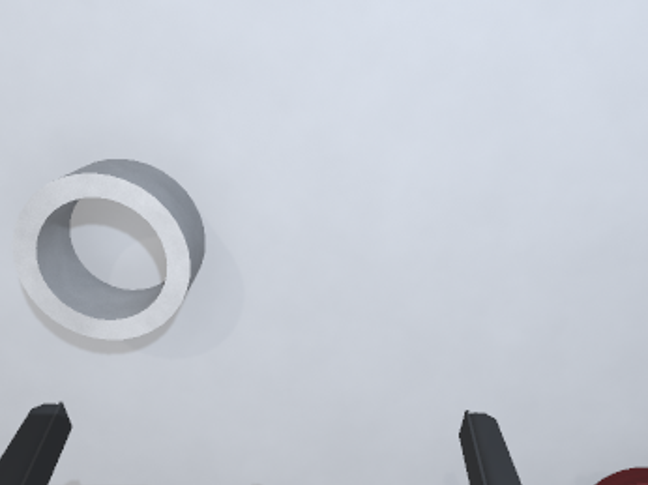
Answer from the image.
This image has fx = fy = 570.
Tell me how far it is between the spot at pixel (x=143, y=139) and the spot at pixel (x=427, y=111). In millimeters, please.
Around 177 millimeters.
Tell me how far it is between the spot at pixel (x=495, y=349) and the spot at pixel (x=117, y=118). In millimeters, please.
Around 297 millimeters.
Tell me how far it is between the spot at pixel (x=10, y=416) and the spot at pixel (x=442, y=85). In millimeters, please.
Around 388 millimeters.
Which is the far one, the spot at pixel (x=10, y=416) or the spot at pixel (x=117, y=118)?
The spot at pixel (x=10, y=416).
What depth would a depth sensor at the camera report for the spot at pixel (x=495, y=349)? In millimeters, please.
Around 404 millimeters.
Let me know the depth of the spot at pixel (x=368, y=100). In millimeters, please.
Around 351 millimeters.
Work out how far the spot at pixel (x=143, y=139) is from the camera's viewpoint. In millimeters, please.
Around 357 millimeters.
